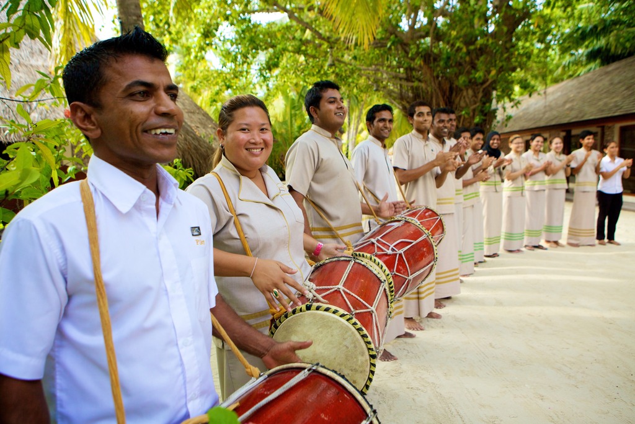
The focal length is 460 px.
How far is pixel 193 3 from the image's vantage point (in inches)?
367

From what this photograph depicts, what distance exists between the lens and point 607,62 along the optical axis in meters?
21.0

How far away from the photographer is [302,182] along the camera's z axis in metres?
2.99

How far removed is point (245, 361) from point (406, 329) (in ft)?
10.7

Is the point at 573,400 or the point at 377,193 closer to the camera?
the point at 573,400

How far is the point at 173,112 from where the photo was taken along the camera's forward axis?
1.20m

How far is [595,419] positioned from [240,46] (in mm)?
9865

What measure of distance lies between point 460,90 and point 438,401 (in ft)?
28.6

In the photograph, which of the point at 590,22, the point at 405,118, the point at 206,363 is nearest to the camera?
the point at 206,363

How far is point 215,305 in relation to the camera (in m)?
1.51

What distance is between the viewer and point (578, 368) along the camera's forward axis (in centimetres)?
354

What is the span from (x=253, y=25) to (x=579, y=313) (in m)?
8.55

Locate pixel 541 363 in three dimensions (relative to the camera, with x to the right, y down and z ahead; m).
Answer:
(1.76, 1.19, 3.62)

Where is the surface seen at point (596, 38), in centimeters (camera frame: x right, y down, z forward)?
(1212, -755, 1995)

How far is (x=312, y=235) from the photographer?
3.29 meters

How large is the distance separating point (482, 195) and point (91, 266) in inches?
289

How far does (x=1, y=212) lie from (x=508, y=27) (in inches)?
402

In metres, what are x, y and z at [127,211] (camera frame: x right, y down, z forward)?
(-0.45, 0.00, 1.09)

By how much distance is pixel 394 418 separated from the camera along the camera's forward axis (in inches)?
114

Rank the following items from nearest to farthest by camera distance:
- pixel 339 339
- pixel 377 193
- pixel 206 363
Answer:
pixel 206 363 → pixel 339 339 → pixel 377 193

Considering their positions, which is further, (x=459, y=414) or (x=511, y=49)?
(x=511, y=49)

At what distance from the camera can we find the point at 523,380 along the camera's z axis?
3.34 m
